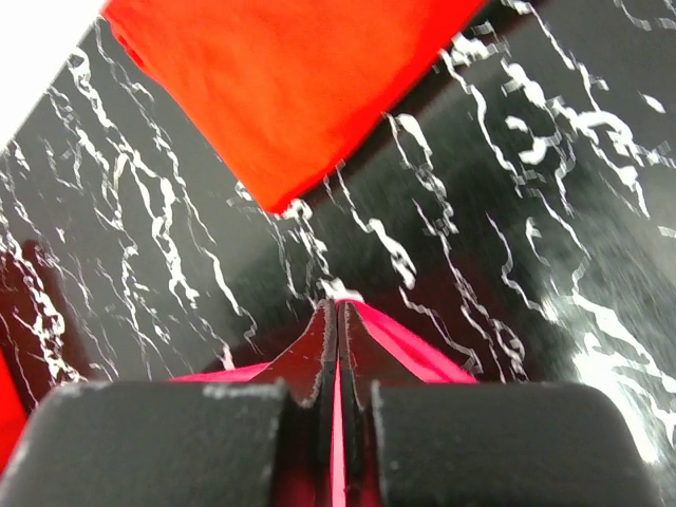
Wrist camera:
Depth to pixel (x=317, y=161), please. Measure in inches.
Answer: Approximately 10.8 in
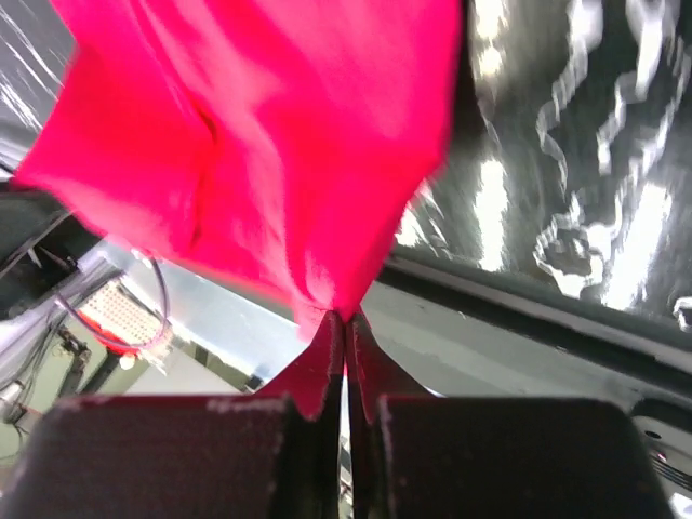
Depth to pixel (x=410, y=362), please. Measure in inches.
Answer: Approximately 12.1 in
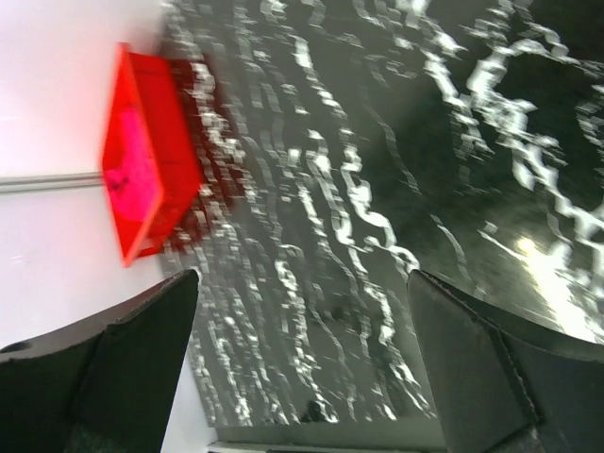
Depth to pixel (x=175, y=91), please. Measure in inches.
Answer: Approximately 25.4 in
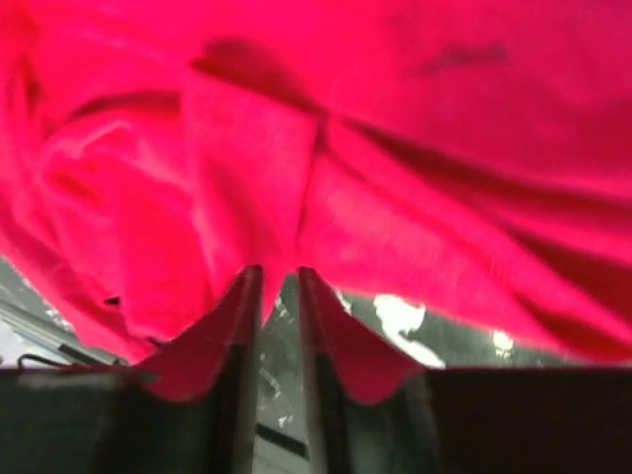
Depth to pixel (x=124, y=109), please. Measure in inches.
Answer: Approximately 8.2 in
